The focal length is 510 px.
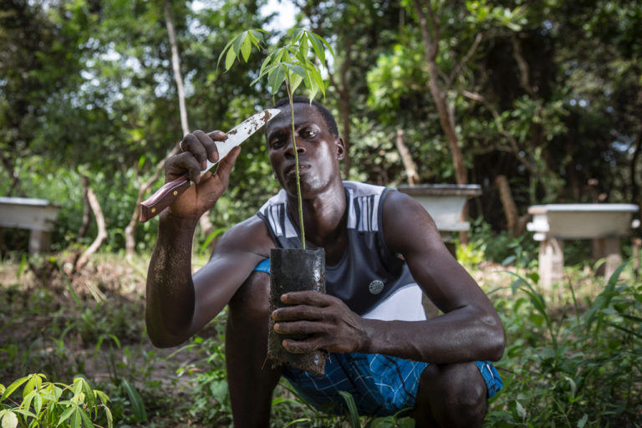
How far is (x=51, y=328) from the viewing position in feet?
11.0

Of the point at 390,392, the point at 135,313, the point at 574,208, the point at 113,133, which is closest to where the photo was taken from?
the point at 390,392

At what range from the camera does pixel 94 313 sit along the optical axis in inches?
148

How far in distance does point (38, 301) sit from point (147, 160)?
3.96 metres

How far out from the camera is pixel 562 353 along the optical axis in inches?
85.5

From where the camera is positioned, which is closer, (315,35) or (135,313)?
(315,35)

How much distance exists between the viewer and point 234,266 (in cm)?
184

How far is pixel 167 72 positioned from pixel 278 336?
6826mm

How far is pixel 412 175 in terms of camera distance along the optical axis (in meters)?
6.86

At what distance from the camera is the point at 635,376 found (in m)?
2.00

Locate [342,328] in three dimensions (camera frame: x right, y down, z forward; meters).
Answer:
(0.05, 0.28, 1.24)

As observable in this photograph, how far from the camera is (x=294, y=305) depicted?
1.25 metres

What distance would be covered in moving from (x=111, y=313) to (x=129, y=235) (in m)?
2.24

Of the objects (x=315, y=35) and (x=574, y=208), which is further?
(x=574, y=208)

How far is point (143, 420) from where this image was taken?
6.63 feet

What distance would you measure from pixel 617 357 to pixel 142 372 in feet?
6.85

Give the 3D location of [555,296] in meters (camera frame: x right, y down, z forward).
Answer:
(2.15, 0.75, 4.62)

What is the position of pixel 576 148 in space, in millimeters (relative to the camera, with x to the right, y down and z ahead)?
(4310, -1108, 8531)

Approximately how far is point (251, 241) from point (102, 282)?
3123mm

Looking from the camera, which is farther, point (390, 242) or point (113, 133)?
point (113, 133)

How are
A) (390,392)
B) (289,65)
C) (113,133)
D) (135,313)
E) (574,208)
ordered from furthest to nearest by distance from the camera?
(113,133) → (574,208) → (135,313) → (390,392) → (289,65)

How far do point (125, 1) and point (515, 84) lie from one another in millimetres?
6175

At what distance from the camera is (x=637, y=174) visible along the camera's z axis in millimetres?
11125
